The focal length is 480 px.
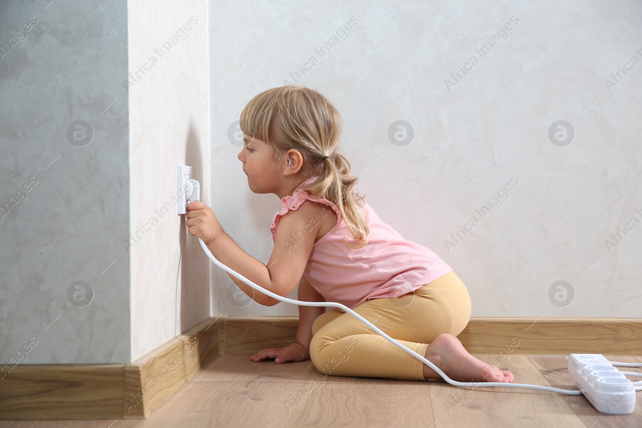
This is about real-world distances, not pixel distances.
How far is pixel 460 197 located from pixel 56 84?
2.86 feet

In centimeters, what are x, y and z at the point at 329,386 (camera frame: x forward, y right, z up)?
(91, 2, -33)

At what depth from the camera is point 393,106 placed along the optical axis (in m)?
1.17

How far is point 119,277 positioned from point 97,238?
0.07 meters

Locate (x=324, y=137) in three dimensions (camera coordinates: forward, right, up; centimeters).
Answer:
(106, 1, 17)

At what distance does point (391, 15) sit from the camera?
1168 mm

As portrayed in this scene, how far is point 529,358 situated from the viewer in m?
1.12

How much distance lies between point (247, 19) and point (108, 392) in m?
0.89

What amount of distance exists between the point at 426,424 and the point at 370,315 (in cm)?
30

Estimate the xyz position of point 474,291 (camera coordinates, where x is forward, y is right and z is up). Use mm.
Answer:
(1163, 373, -188)

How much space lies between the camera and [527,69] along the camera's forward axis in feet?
3.77

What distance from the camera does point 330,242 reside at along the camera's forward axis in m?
1.04

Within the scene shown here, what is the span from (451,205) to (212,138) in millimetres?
612

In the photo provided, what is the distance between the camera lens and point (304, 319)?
115 cm

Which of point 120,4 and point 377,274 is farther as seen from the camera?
point 377,274

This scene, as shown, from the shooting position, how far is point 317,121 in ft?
3.43

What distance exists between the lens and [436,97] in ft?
3.81

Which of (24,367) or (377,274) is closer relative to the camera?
(24,367)

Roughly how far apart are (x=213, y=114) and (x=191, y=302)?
1.53 ft

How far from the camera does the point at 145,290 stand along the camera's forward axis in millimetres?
794
